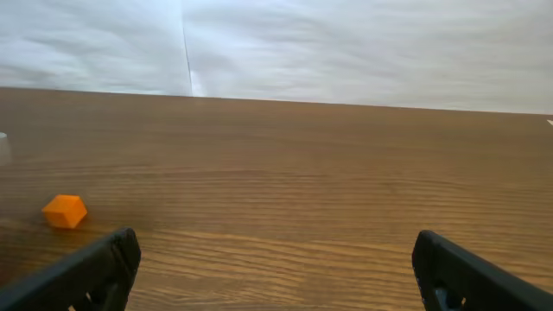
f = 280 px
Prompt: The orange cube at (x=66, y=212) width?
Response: approximately 0.043 m

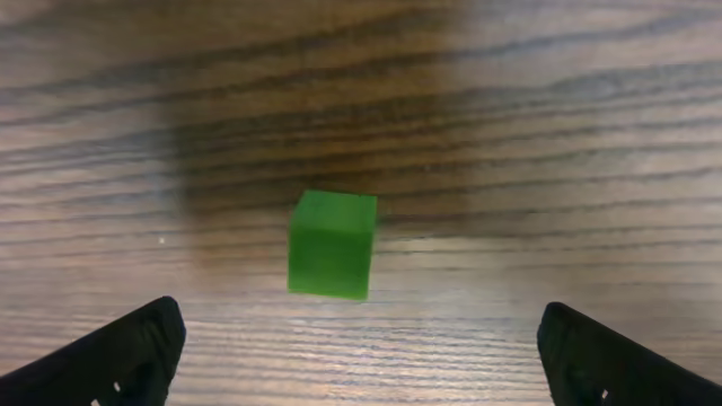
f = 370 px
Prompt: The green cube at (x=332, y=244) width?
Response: approximately 0.025 m

